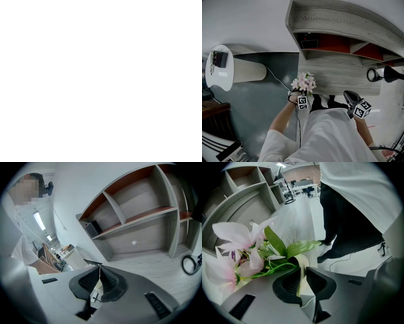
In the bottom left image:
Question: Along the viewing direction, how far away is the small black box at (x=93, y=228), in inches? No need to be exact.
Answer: 14 inches

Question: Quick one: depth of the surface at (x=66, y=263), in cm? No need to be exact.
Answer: 293 centimetres

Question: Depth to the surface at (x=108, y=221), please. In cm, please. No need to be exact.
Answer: 38 centimetres

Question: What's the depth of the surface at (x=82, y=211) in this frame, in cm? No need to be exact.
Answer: 49 centimetres

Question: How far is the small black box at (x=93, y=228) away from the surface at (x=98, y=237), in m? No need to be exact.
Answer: 0.15 metres

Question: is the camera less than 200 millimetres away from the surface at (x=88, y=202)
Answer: Nope

